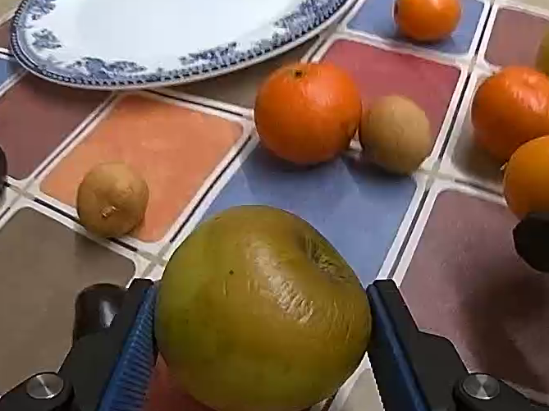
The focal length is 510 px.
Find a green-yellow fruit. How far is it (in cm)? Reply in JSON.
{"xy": [265, 321], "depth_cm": 9.6}
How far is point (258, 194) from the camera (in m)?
0.19
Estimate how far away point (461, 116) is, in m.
0.21
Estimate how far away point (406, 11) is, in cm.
23.4
